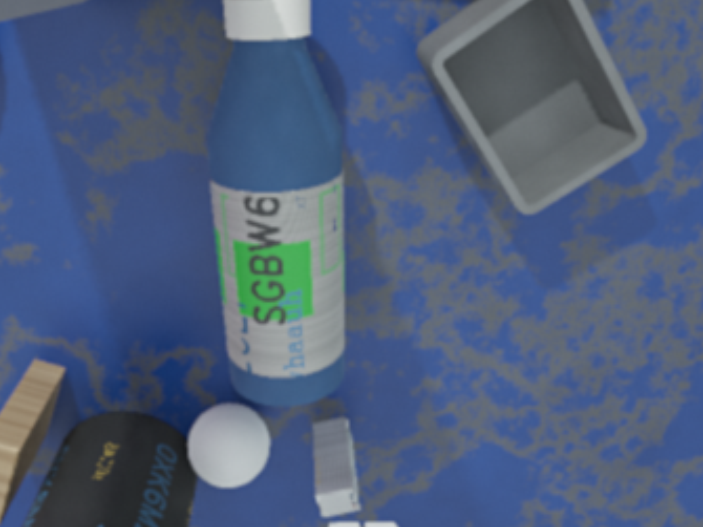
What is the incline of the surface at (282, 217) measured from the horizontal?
5°
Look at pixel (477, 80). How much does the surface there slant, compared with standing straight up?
90°
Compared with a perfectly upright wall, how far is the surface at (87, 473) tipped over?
0°
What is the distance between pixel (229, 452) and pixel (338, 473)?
5.2 cm
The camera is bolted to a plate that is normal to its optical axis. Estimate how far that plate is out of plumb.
64°
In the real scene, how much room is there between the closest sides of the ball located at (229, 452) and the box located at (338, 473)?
2.2 cm
